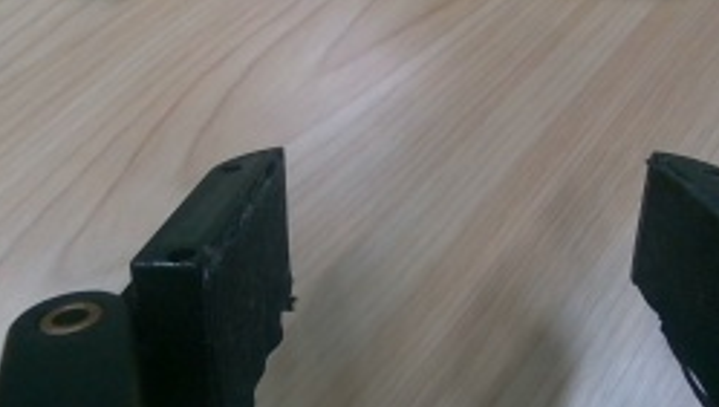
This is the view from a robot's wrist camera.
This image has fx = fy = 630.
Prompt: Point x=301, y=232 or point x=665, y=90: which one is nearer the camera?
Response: point x=301, y=232

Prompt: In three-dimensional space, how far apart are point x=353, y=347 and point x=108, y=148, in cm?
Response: 6.2

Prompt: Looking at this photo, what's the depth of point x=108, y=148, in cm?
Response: 12.6

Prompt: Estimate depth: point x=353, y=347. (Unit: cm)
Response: 11.0

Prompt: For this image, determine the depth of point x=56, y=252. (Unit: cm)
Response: 11.6

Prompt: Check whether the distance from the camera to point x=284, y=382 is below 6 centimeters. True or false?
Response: False.

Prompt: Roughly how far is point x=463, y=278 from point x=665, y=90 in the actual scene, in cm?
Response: 7.1

